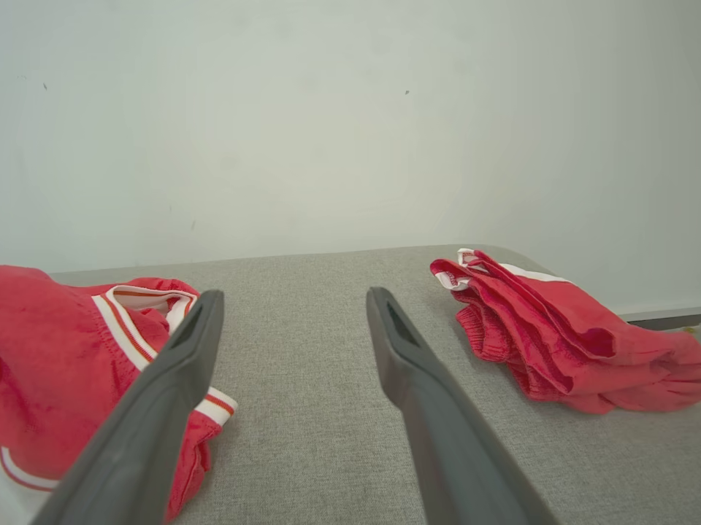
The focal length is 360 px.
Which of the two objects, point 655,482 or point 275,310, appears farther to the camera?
point 275,310

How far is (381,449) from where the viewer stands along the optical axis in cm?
21.3

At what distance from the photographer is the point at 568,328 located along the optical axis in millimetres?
245

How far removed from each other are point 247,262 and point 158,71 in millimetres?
339

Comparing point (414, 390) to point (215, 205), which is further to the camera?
point (215, 205)

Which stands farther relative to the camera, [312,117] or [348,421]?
[312,117]

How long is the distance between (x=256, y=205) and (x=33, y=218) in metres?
0.40

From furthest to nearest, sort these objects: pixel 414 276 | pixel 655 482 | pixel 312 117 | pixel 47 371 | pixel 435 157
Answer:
pixel 435 157 > pixel 312 117 > pixel 414 276 > pixel 655 482 > pixel 47 371

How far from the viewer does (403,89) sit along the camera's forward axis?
1.988ft

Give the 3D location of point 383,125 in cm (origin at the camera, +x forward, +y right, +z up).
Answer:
(62.0, 5.3, 22.9)

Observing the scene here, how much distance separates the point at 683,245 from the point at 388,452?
0.92 metres

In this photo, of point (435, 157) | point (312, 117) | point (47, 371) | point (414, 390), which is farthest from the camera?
point (435, 157)

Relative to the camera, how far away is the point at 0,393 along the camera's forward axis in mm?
139

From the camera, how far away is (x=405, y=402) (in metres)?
0.08

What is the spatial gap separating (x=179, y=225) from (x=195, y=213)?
3.8 centimetres

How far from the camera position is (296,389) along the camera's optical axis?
0.820ft

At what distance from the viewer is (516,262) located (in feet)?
1.71

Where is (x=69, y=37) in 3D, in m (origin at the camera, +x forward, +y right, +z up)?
(0.490, -0.415, 0.337)

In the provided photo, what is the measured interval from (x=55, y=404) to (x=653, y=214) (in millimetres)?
980

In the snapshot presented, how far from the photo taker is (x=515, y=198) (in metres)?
0.71

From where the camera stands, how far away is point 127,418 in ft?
0.20

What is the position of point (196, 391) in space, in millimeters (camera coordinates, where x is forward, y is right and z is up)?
(81, -38, -32)

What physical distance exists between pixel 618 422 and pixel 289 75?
0.58m
